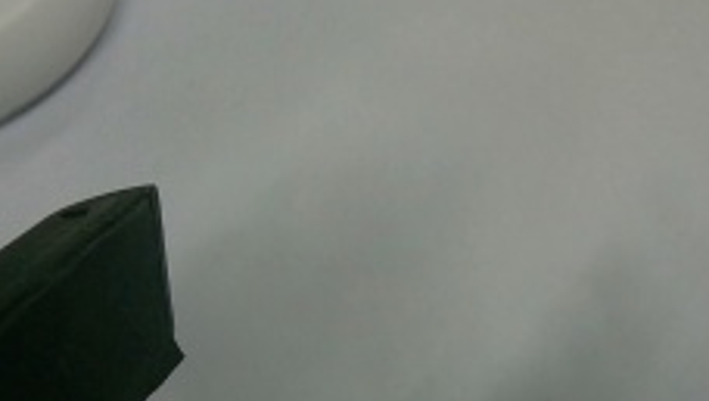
**Give me the range from the camera to pixel (384, 85). Use a full sentence.**
The camera is separated from pixel (384, 85) by 19.9 cm.

**Give me the range from the camera to pixel (172, 110). Use a full sentence.**
The camera is separated from pixel (172, 110) by 19.6 cm.

**Give me the range from the camera to pixel (443, 178). Use a full sentence.**
The camera is separated from pixel (443, 178) by 18.3 cm.

**Give me the range from the camera to pixel (331, 327). Use a full sentence.**
The camera is separated from pixel (331, 327) by 16.2 cm.

**Give me the range from the camera to pixel (614, 45). Use a full sentence.**
The camera is separated from pixel (614, 45) by 20.6 cm.

**Give me the range from the camera to pixel (113, 237). Use a full sentence.**
The camera is separated from pixel (113, 237) by 7.9 cm.

**Quick one: depth of pixel (97, 315)? Use a full sentence.**
The distance from the camera to pixel (97, 315) is 7.7 cm.

**Let me check the distance from pixel (331, 327) to pixel (113, 237). Use a full sentence.**
Measured point to point, pixel (331, 327) and pixel (113, 237) are 9.0 cm apart.

